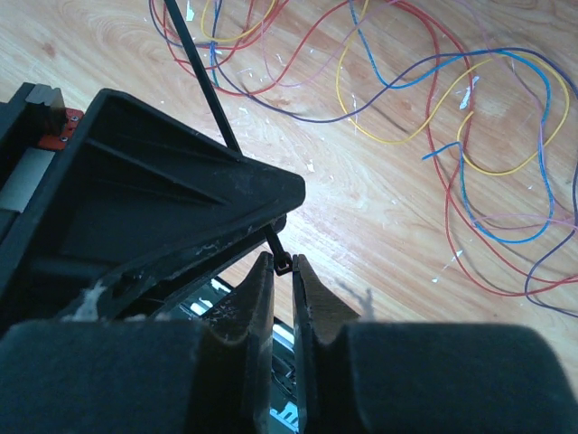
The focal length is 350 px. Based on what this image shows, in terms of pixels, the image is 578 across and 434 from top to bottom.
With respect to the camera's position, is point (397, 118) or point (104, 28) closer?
point (397, 118)

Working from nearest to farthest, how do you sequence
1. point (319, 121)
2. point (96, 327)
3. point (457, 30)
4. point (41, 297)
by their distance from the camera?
point (96, 327) < point (41, 297) < point (457, 30) < point (319, 121)

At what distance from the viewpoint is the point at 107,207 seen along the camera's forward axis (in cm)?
10.6

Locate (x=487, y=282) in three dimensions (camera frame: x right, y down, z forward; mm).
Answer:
(187, 63, 324)

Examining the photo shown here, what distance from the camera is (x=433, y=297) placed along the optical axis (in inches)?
13.54

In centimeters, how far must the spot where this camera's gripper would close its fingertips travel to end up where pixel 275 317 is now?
28.2

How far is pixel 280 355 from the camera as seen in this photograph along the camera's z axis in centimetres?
41.9

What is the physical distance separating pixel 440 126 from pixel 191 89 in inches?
9.16

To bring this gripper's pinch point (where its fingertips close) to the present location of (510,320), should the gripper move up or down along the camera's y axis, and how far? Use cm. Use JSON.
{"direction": "down", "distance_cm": 8.1}

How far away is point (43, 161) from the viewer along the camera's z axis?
0.346 ft

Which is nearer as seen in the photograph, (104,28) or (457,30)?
(457,30)

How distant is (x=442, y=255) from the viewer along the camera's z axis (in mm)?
328

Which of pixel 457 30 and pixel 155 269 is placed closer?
pixel 155 269

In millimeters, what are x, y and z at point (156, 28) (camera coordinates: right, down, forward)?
(-124, -178, 333)

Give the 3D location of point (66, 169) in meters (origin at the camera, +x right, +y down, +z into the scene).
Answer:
(-0.058, -0.012, 0.092)

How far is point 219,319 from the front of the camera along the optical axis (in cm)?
7.8

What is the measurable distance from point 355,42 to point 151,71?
0.202 m

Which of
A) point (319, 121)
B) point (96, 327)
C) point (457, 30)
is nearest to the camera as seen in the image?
point (96, 327)

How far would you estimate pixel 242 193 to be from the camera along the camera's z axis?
12.9 cm

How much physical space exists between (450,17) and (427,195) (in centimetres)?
14.2

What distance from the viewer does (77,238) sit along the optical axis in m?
0.096

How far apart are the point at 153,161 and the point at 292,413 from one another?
0.417 m

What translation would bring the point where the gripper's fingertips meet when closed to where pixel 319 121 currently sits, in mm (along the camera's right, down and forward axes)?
(36, -104, 170)

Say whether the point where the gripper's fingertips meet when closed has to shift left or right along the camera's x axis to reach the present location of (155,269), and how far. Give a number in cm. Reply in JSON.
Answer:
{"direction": "left", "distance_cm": 3.0}

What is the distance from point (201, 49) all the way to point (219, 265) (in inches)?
10.32

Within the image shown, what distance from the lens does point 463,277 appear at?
32.9 centimetres

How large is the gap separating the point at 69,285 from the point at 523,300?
0.365 m
